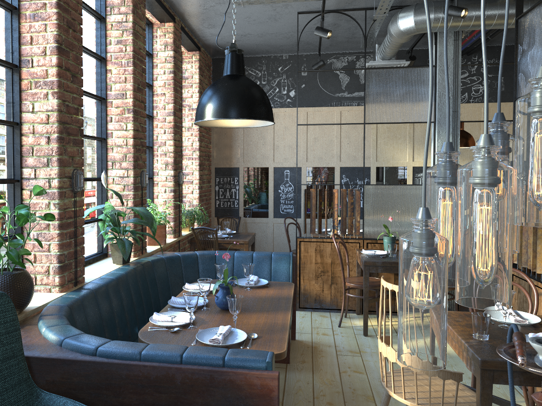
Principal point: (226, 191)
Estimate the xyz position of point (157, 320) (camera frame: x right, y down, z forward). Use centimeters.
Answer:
(-41, 77, 275)

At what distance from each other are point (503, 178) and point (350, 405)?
283cm

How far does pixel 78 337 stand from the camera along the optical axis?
2.04 m

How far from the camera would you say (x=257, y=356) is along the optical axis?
182 centimetres

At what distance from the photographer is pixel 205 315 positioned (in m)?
2.89

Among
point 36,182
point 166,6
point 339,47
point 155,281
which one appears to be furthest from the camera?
point 339,47

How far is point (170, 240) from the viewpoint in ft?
16.7

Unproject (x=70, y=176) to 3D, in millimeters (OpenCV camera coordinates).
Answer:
(-973, -88, 2906)

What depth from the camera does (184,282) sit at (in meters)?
4.11

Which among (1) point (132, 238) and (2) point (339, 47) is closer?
(1) point (132, 238)

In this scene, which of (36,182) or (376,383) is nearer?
(36,182)

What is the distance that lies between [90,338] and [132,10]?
114 inches

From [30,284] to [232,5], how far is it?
3.68 m

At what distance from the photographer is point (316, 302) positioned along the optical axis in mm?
5204

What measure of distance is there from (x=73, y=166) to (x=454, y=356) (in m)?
3.43

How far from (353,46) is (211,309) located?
15.9ft

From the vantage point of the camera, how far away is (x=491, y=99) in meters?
6.46

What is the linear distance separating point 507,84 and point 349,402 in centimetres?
532

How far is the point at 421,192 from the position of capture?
5.00 meters

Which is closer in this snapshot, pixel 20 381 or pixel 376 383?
pixel 20 381

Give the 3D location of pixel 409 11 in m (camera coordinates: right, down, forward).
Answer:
(1.73, -1.70, 4.42)

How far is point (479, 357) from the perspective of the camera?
206cm

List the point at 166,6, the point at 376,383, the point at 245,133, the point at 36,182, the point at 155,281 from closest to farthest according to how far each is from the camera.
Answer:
1. the point at 36,182
2. the point at 376,383
3. the point at 155,281
4. the point at 166,6
5. the point at 245,133
